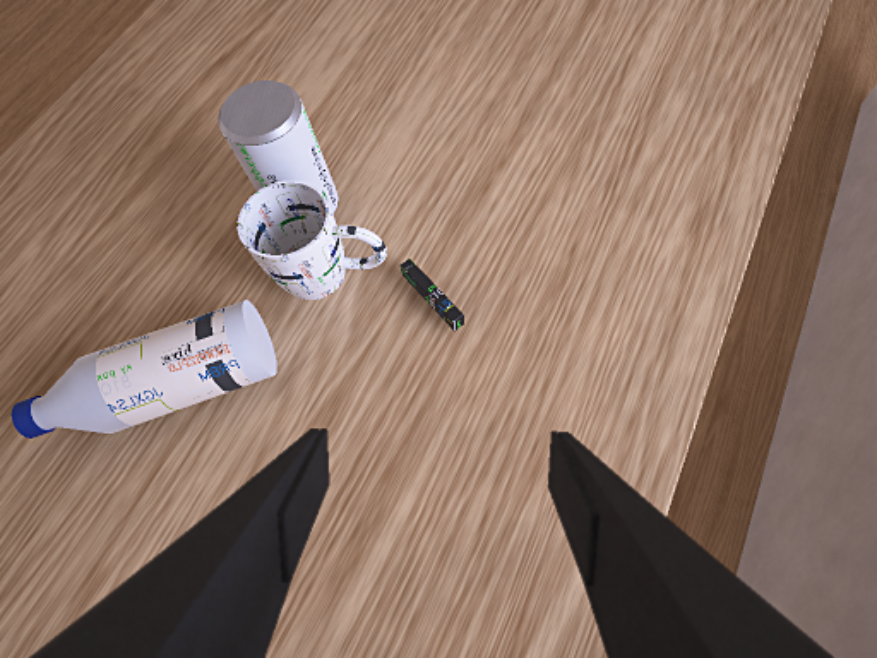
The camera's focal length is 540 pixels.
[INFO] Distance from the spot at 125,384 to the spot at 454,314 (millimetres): 252 millimetres
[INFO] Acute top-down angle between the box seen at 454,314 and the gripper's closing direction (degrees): 50°
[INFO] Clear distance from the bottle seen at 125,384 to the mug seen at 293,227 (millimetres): 26 millimetres
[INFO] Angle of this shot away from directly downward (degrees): 25°
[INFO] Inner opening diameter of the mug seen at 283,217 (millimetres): 68 millimetres
